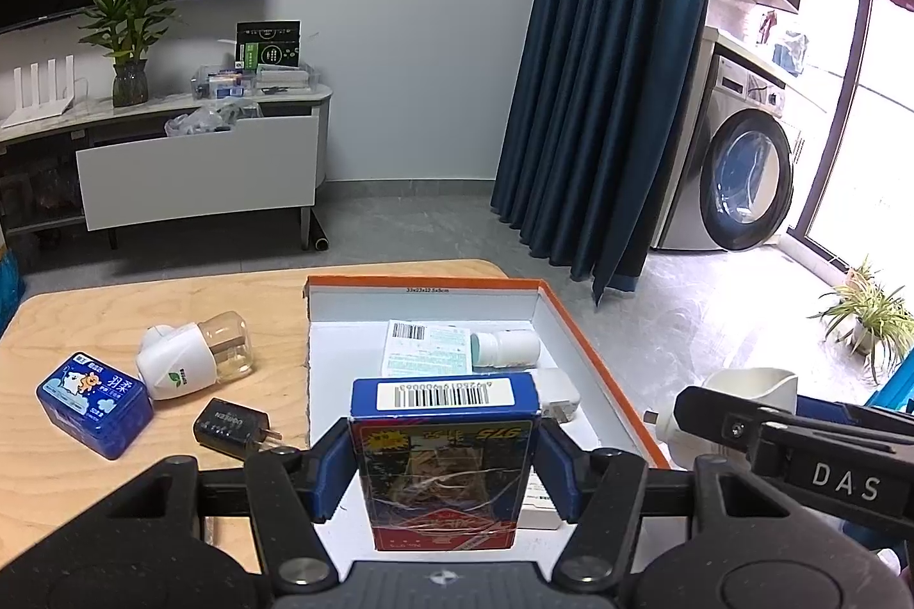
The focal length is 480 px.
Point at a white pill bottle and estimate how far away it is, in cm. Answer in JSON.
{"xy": [506, 348], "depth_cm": 39.8}
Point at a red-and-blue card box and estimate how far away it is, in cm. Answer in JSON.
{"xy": [444, 458], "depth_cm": 14.3}
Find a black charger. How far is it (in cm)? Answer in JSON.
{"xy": [228, 425], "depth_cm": 29.5}
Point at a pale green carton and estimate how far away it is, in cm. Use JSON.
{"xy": [426, 349], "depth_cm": 37.3}
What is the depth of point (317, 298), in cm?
41.9
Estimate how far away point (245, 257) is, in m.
1.260
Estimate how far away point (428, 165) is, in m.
1.732
